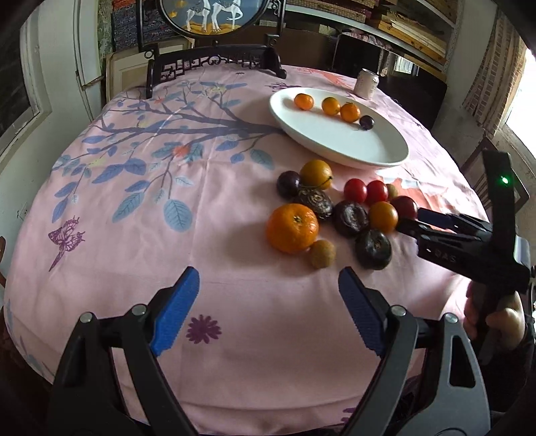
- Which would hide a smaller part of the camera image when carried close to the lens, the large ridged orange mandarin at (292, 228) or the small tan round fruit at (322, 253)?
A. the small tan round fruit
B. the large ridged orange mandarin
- A
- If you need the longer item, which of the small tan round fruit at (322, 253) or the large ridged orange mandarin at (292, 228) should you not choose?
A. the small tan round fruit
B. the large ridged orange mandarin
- A
